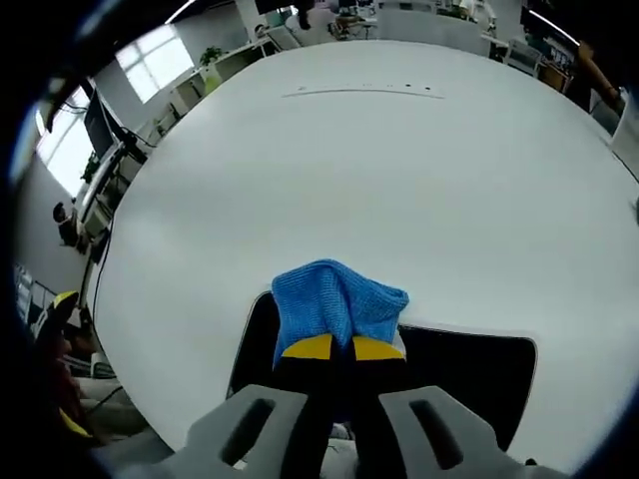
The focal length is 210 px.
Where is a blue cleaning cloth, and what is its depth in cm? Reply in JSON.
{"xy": [322, 298], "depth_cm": 11.4}
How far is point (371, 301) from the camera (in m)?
0.109
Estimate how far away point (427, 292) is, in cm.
14.0
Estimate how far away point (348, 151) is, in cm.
21.6
